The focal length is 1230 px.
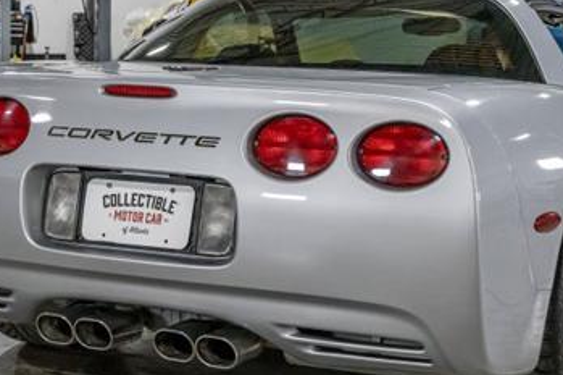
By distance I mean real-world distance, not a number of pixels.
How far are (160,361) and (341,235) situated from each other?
1.13m

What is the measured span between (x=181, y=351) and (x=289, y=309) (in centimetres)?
28

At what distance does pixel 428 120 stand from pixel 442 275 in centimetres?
31

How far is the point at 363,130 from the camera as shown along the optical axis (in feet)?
8.03

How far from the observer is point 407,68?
3.20 metres

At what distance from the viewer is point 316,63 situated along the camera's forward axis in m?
3.30

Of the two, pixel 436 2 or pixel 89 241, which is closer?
pixel 89 241

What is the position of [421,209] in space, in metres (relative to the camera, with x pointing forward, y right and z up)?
(2.39, 0.27, -0.04)

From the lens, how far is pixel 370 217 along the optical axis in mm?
2402

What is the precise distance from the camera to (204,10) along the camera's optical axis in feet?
12.0

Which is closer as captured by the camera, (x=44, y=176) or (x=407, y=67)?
(x=44, y=176)

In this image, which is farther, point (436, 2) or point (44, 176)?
point (436, 2)

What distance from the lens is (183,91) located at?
2632 mm

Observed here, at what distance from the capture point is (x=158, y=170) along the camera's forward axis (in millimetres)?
2556

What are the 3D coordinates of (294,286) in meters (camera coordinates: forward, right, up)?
(2.47, 0.03, -0.20)

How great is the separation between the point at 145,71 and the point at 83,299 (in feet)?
1.89

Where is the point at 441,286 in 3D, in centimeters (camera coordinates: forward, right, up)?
(242, 31, -19)

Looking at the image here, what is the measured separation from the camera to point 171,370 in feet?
10.8

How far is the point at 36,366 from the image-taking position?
3.33m

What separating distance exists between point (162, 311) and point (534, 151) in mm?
873

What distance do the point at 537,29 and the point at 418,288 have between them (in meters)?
1.15
